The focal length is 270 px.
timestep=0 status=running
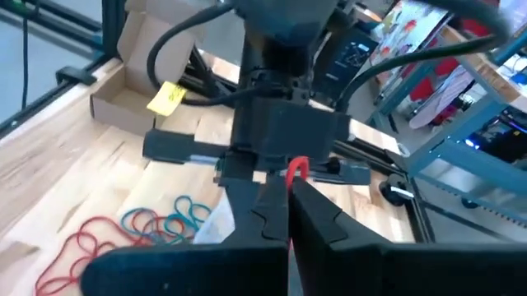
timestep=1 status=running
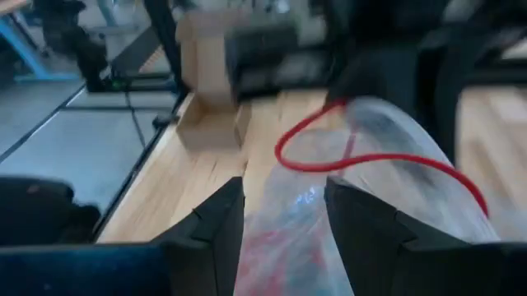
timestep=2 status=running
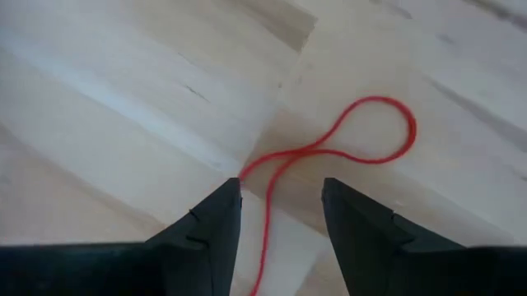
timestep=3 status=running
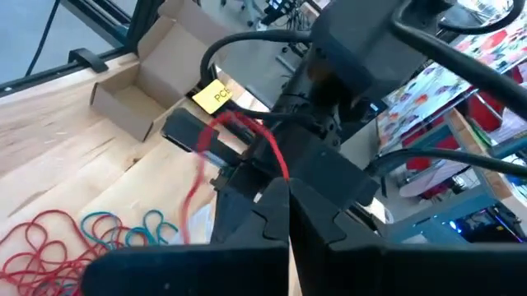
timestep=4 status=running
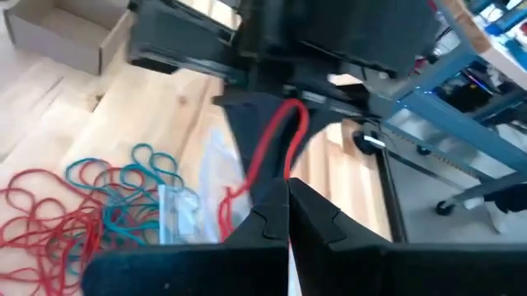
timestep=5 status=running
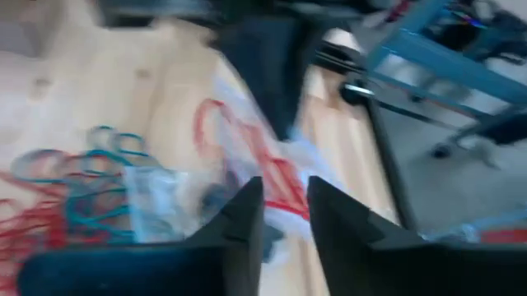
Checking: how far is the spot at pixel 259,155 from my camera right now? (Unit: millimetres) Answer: 402 mm
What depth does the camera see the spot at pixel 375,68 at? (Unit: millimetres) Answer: 1253 mm
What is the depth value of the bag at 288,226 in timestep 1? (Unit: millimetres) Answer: 340 mm
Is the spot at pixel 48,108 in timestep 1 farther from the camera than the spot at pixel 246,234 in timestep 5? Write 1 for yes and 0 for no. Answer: 1
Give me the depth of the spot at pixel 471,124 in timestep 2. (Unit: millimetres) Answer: 122 mm
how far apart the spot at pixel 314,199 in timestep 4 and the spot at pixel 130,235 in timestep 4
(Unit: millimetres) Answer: 270 mm
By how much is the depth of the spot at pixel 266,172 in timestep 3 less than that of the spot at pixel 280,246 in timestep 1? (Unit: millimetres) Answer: 130 mm
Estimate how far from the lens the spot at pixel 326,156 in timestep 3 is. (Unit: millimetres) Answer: 147 mm
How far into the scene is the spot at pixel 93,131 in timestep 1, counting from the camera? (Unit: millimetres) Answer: 1916 mm
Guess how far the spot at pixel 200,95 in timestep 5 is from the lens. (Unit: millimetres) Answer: 413 mm
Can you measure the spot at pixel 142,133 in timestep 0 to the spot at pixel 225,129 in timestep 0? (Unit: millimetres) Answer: 161 mm
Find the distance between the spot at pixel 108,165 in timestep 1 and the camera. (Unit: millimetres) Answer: 1637 mm
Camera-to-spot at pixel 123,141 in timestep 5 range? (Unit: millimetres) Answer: 327 mm
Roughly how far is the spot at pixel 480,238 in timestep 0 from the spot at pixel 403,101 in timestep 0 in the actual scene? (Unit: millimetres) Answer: 1497 mm
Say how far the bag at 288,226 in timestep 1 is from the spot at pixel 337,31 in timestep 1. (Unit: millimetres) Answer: 259 mm
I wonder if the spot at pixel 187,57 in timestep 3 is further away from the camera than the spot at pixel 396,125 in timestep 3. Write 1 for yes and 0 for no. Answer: 0
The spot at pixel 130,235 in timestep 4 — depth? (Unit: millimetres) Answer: 287 mm
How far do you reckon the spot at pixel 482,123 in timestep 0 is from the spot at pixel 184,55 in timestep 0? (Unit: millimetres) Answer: 1189 mm
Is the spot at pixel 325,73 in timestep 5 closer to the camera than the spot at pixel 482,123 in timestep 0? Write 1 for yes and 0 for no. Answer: 1
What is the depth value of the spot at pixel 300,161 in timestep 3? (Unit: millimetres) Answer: 149 mm
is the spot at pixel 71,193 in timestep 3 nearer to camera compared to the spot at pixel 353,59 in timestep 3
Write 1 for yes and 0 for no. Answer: 0
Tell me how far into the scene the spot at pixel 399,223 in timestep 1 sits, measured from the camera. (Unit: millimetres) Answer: 68 mm
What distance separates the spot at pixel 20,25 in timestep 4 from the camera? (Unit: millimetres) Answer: 322 mm
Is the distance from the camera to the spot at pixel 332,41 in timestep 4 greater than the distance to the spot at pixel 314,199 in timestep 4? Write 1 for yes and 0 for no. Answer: 1
